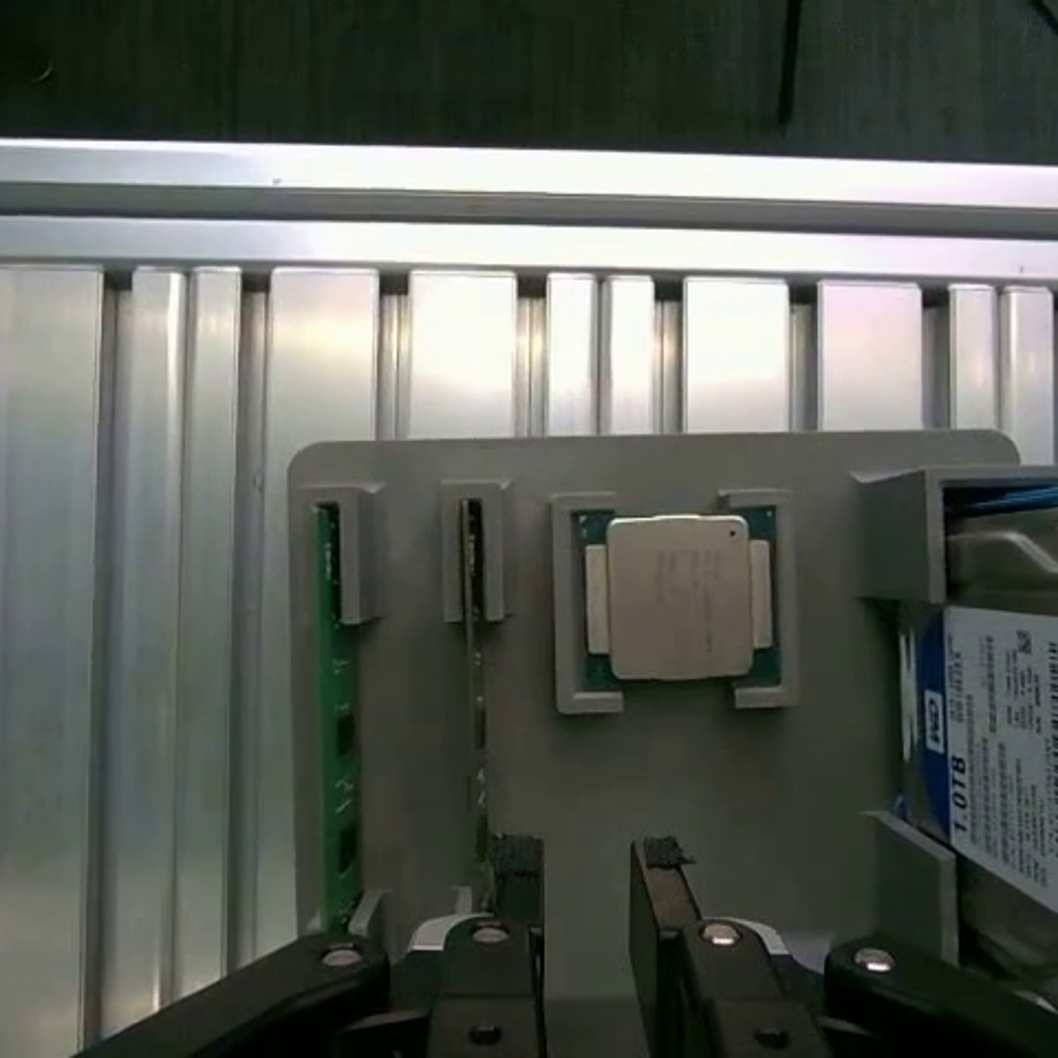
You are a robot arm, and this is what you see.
| the blue label at [935, 638]–the square silver processor at [675, 567] distance | 6.7 centimetres |
| estimated width of the square silver processor | 3.8 centimetres |
| lens-to-blue label at [935, 638] distance | 21.6 centimetres |
| distance from camera to the square silver processor | 22.9 centimetres |
